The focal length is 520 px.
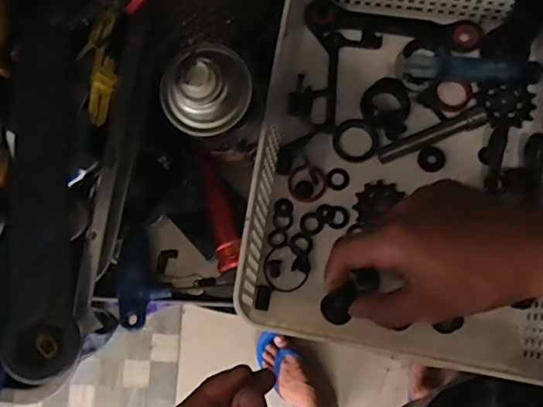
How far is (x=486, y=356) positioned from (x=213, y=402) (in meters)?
0.250

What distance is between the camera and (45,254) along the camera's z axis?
364 millimetres

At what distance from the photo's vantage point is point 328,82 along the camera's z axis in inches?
19.52

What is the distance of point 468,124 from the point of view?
0.462 meters

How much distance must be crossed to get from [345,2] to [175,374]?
3.447 feet

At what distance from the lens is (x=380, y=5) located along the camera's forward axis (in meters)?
0.498

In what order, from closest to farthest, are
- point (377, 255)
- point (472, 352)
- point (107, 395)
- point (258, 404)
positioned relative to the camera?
point (258, 404)
point (377, 255)
point (472, 352)
point (107, 395)

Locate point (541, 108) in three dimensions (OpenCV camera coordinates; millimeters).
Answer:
(243, -85, 471)

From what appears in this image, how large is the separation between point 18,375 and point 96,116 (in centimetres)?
20.9

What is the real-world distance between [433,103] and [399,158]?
0.060m

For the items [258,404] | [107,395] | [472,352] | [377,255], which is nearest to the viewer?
[258,404]

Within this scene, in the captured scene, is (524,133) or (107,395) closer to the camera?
(524,133)

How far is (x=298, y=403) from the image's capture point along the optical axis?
1.248 metres

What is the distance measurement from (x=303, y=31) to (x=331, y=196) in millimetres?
169

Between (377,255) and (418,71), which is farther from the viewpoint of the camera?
(418,71)

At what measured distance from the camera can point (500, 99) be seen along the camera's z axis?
0.481 m

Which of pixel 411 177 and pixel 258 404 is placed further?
pixel 411 177

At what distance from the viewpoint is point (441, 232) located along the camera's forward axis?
1.052 feet

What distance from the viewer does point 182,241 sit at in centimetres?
49.4

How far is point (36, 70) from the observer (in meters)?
0.422

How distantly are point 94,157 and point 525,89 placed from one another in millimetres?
386

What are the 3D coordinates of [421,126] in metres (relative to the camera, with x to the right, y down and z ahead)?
(0.138, -0.071, 0.480)

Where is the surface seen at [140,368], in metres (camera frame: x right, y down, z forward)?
(-0.326, 0.411, 1.299)
